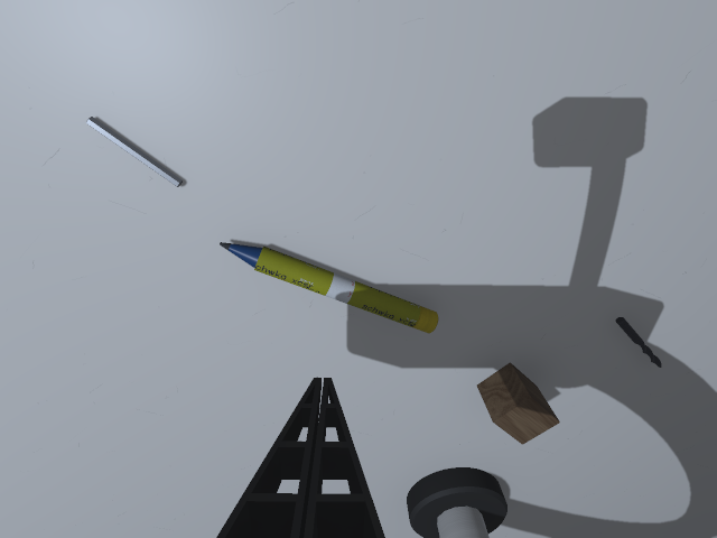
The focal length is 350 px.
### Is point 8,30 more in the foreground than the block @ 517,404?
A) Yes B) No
A

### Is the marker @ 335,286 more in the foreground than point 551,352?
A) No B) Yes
B

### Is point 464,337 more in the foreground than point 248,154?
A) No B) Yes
A

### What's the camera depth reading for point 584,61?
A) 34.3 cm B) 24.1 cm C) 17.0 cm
C

